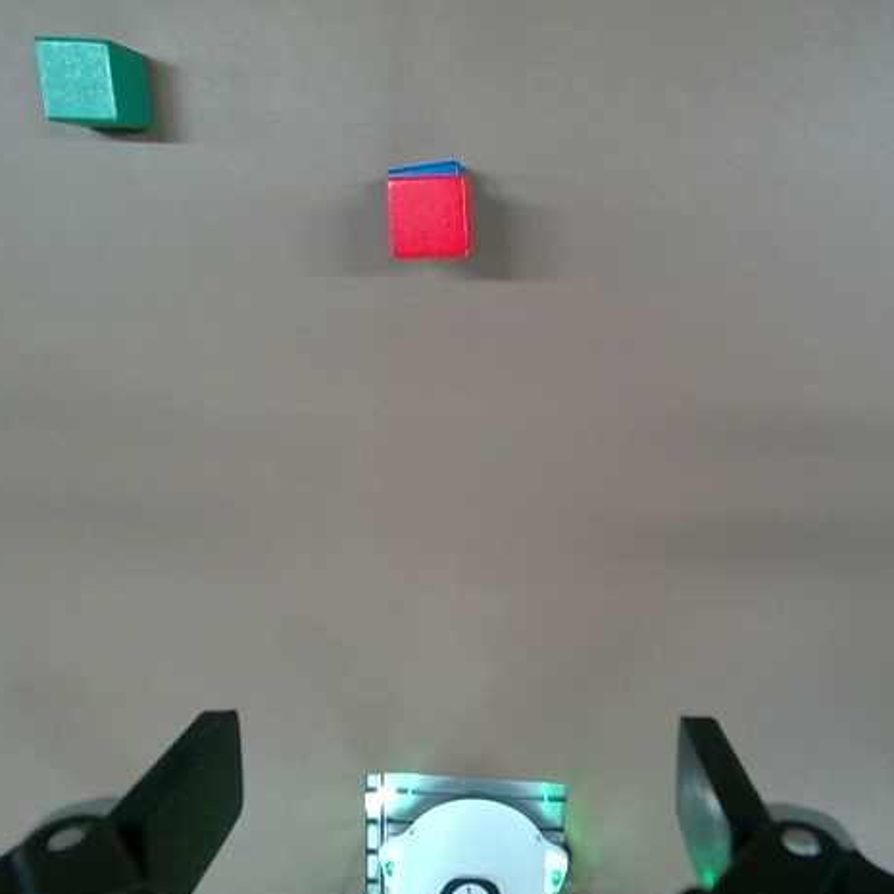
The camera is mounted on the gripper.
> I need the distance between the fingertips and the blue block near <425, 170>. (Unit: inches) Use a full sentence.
The separation between the fingertips and the blue block near <425, 170> measures 17.1 inches.
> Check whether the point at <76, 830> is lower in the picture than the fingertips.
Yes.
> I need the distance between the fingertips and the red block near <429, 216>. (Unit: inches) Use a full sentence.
The separation between the fingertips and the red block near <429, 216> measures 16.1 inches.
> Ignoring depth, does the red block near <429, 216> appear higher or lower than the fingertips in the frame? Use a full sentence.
In the frame, the red block near <429, 216> appears higher than the fingertips.
